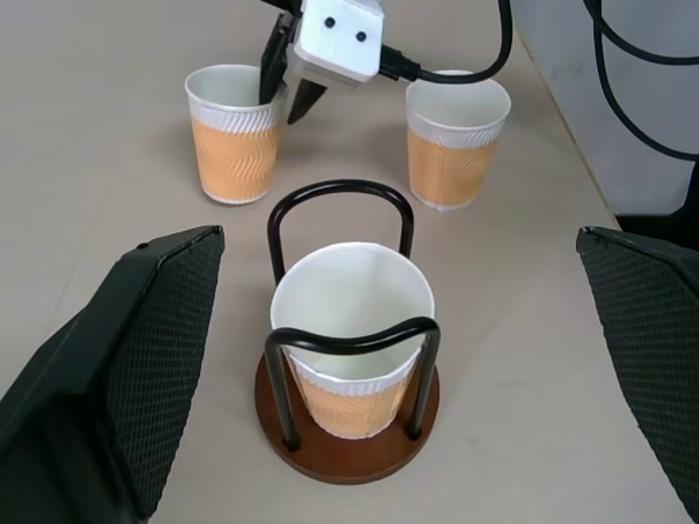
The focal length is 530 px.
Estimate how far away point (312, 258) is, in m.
0.243
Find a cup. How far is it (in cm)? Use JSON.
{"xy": [235, 131], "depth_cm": 35.4}
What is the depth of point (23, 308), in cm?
34.9
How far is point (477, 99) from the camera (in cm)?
38.8
